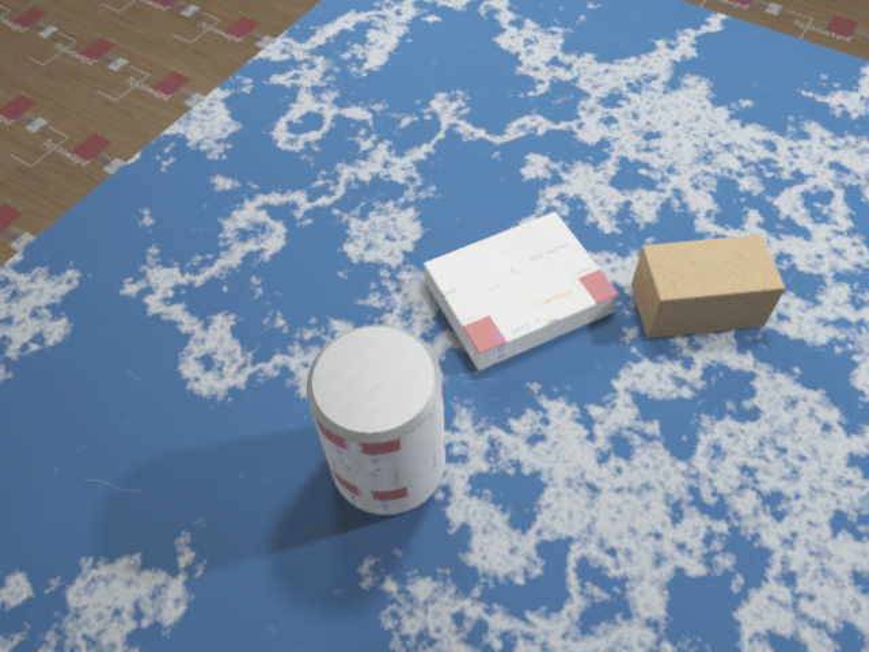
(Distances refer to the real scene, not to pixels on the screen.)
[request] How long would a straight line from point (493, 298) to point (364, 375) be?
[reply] ~16.3 cm
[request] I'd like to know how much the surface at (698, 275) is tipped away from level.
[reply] ~0 deg
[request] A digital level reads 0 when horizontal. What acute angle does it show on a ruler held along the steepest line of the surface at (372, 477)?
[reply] ~90 deg
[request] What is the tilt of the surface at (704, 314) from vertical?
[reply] ~0 deg
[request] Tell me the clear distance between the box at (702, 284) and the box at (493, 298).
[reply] ~1.8 cm
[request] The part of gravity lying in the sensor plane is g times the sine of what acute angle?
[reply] ~34 deg
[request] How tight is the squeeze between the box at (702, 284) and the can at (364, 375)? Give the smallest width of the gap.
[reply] ~16.8 cm
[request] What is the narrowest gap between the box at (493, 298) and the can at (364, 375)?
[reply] ~5.5 cm
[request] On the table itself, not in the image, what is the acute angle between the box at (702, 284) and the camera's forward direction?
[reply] ~87 deg
